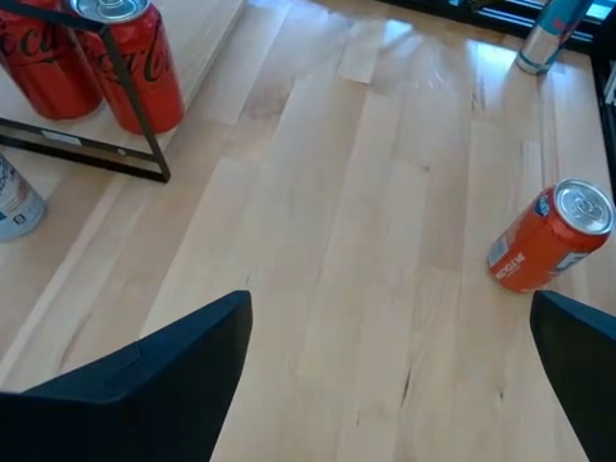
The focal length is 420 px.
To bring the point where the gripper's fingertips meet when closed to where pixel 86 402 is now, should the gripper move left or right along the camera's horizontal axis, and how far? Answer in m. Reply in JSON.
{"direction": "left", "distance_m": 0.048}

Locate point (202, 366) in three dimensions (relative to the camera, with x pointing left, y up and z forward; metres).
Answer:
(0.020, -0.026, 0.082)

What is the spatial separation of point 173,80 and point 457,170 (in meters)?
0.321

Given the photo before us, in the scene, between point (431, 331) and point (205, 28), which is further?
point (205, 28)

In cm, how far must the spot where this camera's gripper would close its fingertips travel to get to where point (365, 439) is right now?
27.9

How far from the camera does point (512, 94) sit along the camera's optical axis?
55.9 centimetres

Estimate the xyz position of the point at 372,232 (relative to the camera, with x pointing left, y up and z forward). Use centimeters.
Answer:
(-7.0, -0.2, 43.6)

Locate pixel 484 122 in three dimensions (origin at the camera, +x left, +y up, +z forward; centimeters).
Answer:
(-23.3, 14.3, 52.7)

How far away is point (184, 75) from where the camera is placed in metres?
0.468

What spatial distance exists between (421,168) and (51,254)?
39.0cm

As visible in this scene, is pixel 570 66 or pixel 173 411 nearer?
pixel 173 411

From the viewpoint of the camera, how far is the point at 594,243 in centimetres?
31.3

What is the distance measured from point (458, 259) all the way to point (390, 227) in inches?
3.13

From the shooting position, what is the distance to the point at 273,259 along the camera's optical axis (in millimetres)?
415

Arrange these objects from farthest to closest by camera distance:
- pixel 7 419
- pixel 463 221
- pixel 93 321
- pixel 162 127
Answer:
pixel 463 221, pixel 162 127, pixel 93 321, pixel 7 419

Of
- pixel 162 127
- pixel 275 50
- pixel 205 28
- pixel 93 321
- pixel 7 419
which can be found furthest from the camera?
pixel 275 50

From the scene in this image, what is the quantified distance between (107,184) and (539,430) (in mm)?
480

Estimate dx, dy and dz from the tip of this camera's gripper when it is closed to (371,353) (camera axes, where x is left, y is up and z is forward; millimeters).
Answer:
(-38, -92, 266)

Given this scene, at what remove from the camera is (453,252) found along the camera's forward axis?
43.0cm

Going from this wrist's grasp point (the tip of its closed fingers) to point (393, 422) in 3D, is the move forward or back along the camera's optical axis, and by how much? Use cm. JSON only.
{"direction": "forward", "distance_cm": 23.8}

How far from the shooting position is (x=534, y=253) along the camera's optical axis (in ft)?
1.149

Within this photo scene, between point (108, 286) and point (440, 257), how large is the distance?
32.2 centimetres

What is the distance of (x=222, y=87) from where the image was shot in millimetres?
525

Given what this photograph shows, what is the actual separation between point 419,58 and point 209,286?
43.0cm

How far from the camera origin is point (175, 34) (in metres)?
0.501

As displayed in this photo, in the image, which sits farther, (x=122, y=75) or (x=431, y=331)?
(x=431, y=331)

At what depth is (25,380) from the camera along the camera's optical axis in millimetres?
352
